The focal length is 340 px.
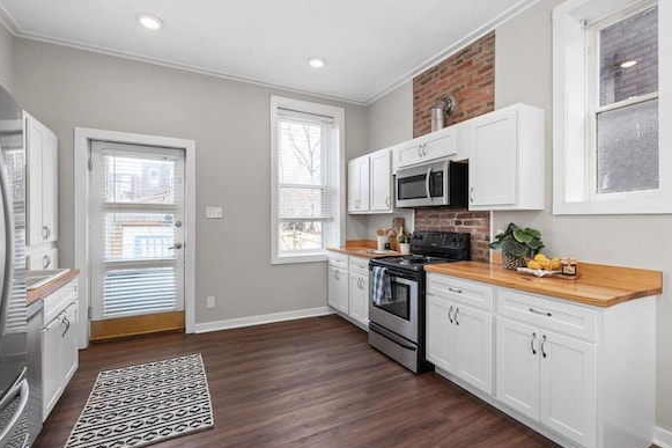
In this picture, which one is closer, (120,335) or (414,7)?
(414,7)

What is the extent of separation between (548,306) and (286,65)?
3.32 metres

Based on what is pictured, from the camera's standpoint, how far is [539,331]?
1.86 metres

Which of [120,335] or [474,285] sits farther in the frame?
[120,335]

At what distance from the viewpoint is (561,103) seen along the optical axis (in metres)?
2.28

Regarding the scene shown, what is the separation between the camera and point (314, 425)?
211cm

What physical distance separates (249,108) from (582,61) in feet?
10.8

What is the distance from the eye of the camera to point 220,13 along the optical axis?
275 cm

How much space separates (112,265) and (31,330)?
190cm

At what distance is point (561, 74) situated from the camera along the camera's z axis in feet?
7.51

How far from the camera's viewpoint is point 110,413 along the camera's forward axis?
2247 millimetres

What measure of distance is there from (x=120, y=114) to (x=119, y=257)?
148cm

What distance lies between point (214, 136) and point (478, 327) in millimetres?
3340

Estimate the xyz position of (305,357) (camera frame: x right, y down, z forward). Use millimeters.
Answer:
(-269, 1219, 3118)

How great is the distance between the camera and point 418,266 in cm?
273

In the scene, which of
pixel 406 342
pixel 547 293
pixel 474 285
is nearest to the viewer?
pixel 547 293

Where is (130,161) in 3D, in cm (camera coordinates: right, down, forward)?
(-216, -66, 362)

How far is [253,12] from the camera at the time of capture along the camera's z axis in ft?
8.95

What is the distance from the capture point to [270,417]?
2204mm

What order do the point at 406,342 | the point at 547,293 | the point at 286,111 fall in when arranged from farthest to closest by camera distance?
the point at 286,111 → the point at 406,342 → the point at 547,293

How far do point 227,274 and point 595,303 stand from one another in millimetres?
3461

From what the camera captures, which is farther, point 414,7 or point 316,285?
point 316,285

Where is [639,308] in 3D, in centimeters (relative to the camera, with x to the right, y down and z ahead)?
(165, 46, 178)
